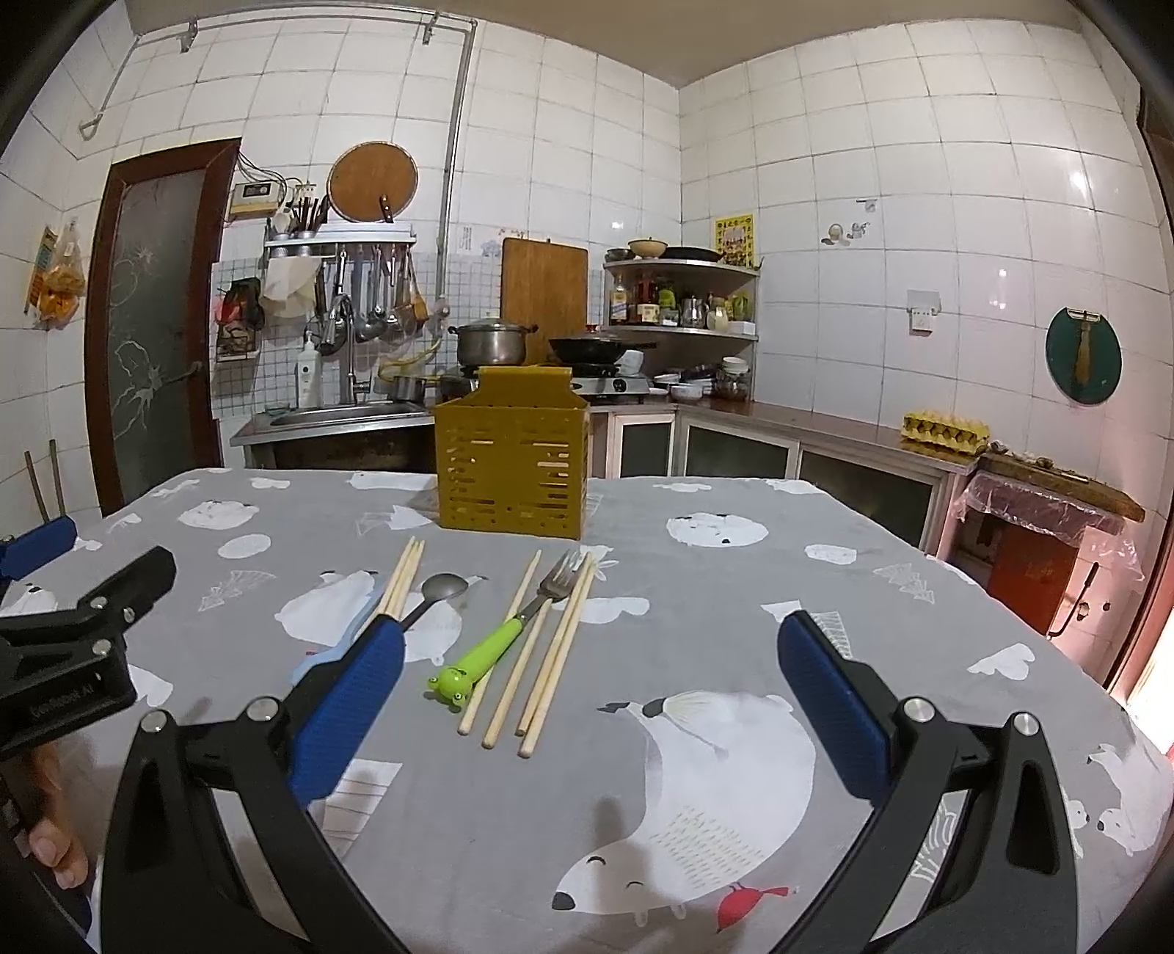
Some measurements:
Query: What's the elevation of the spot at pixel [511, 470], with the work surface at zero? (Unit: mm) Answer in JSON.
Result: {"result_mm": 62}
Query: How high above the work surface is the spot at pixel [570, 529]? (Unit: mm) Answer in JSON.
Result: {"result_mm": 0}
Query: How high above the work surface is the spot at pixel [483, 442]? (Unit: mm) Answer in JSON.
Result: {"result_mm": 89}
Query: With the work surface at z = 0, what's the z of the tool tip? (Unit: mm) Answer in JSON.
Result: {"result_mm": 109}
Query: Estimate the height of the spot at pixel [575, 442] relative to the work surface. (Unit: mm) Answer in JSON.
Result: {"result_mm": 93}
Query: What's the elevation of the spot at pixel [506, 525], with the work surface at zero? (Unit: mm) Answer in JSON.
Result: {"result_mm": 0}
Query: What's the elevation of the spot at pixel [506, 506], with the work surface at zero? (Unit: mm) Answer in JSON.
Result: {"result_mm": 23}
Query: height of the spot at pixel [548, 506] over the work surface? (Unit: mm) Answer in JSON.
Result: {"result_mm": 26}
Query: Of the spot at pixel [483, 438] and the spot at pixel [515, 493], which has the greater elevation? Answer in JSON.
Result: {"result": "spot at pixel [483, 438]"}
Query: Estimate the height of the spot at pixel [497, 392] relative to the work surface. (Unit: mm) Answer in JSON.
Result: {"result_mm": 132}
